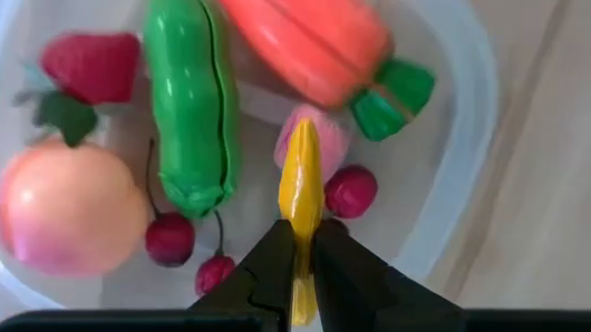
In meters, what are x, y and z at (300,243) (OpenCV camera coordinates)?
(0.001, 0.021, 0.099)

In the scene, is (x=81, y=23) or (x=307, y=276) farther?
(x=81, y=23)

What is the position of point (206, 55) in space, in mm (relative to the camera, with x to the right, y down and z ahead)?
(-32, -40, 129)

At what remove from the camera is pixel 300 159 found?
0.100 meters

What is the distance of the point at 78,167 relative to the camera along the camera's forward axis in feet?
0.409

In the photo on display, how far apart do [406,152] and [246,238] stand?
0.087 meters

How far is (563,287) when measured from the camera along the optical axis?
21.4cm

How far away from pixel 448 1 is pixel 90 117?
0.155 metres

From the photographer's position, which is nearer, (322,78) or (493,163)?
(322,78)

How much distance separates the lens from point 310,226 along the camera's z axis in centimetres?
10.0

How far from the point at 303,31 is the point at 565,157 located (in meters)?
0.160

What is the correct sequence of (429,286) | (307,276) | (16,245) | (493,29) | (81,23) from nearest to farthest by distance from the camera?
(307,276)
(16,245)
(81,23)
(493,29)
(429,286)

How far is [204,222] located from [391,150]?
95 mm

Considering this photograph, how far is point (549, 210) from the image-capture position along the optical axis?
0.200 m

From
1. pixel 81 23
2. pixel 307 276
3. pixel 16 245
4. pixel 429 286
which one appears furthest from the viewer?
pixel 429 286

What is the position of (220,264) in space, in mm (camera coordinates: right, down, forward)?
(-34, 45, 161)

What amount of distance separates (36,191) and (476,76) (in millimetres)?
187

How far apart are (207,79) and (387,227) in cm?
11.3

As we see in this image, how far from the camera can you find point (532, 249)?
0.205m

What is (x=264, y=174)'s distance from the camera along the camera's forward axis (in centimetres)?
16.7

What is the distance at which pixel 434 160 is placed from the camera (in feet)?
0.582

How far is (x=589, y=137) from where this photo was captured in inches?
7.52

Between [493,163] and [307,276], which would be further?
[493,163]
